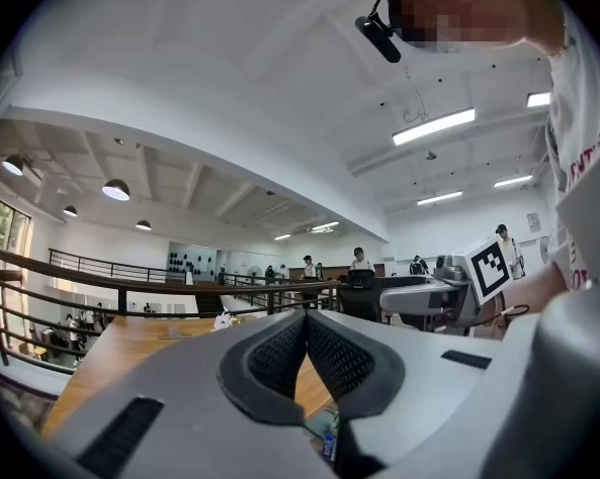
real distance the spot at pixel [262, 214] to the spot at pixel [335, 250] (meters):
3.322
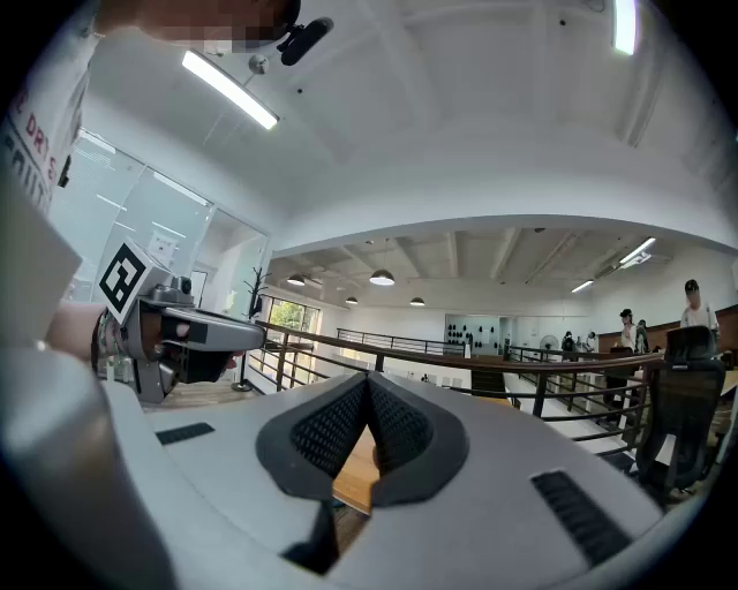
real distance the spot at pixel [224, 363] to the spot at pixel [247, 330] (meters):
0.063
